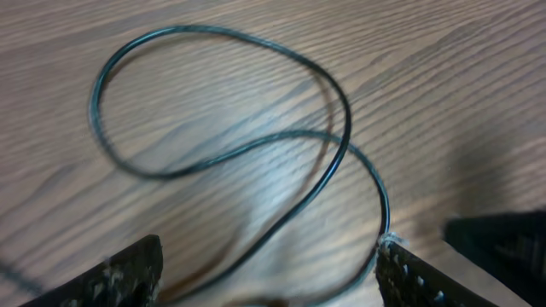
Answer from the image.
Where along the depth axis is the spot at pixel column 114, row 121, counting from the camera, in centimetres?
approx. 19.5cm
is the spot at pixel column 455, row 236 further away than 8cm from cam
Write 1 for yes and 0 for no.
1
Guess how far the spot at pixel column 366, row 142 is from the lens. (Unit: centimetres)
approx. 22.1cm
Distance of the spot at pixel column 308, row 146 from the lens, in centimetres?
approx. 21.3cm
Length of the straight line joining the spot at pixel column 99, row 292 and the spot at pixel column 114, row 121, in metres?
approx. 0.160m
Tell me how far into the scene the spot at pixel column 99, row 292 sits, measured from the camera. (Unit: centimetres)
approx. 6.3cm
